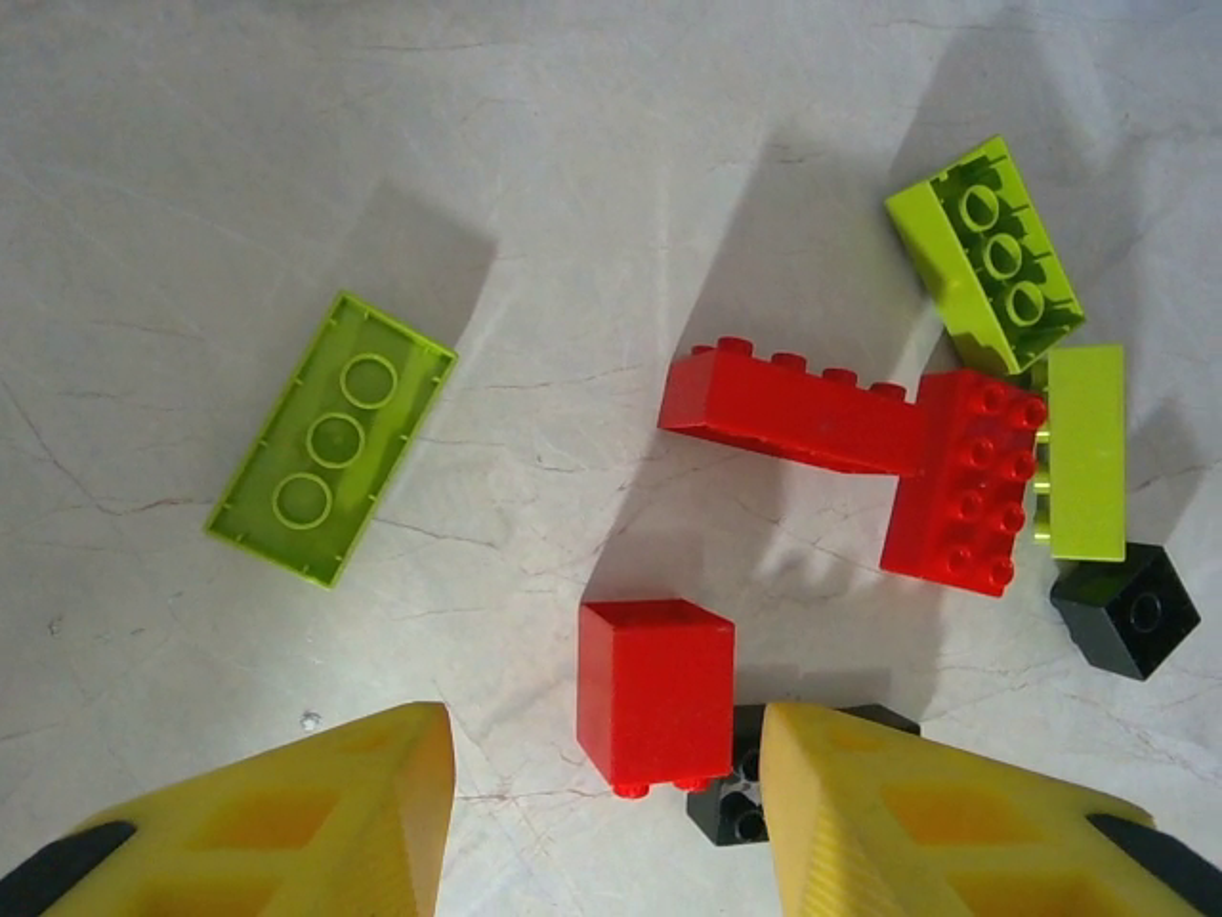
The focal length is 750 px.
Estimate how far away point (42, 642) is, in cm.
16.9
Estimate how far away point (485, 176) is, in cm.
19.7
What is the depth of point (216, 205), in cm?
17.8
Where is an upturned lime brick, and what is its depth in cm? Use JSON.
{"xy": [329, 434], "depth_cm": 17.5}
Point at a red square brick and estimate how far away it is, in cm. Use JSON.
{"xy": [655, 694], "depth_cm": 17.8}
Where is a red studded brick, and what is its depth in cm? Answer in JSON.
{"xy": [963, 480], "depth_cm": 21.9}
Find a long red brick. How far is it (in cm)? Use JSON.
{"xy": [787, 407], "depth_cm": 18.8}
